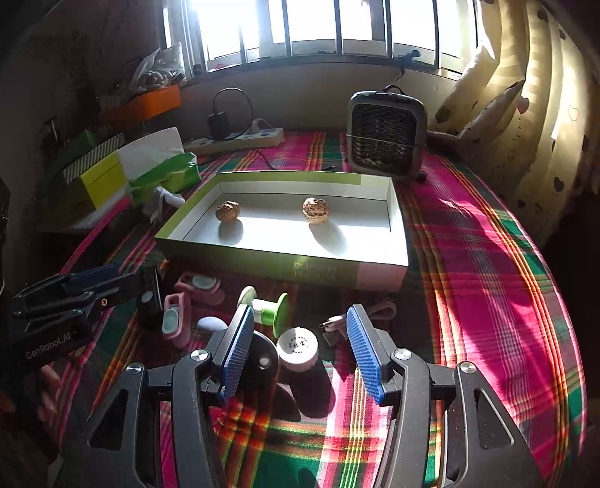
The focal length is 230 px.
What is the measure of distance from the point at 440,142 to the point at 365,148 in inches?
11.77

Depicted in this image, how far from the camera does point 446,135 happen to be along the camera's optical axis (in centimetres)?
39.3

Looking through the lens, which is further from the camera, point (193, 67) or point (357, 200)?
point (193, 67)

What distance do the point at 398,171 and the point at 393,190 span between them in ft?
0.275

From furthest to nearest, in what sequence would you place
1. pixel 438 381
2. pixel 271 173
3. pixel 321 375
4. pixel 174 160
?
pixel 174 160
pixel 271 173
pixel 321 375
pixel 438 381

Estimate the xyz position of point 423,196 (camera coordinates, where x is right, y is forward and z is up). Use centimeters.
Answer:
(17.9, 28.7, 7.9)

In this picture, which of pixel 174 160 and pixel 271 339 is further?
pixel 174 160

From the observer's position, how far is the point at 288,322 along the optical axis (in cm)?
17.2

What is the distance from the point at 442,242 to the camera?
219mm

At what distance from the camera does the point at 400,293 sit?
0.181 meters

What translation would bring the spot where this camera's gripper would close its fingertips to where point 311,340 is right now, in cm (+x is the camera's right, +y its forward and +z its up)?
(0.8, 1.2, -2.0)

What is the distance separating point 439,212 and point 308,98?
1.592 feet

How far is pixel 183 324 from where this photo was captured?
0.159 meters

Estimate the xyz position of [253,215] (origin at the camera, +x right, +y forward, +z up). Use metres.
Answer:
(-0.054, 0.276, 0.045)

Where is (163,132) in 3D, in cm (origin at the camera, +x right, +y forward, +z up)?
(-24.1, 32.2, 21.4)

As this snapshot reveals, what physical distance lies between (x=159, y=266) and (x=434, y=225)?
0.323m

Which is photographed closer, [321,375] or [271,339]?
[321,375]

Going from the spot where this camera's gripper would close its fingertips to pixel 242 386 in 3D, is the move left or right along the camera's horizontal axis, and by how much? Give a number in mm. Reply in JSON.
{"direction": "left", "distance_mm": 39}

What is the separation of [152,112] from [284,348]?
0.671 m

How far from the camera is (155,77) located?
0.397m

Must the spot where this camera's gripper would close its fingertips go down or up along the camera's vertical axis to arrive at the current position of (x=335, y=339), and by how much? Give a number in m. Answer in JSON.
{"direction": "down", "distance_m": 0.025}

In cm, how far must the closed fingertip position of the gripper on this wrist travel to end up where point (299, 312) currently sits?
5.0

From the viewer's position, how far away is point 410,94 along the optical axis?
18.21 inches

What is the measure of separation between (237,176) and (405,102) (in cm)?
25.0

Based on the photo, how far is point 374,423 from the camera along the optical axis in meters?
0.110

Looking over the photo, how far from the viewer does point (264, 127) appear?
20.87 inches

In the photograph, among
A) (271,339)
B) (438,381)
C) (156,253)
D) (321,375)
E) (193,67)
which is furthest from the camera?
(193,67)
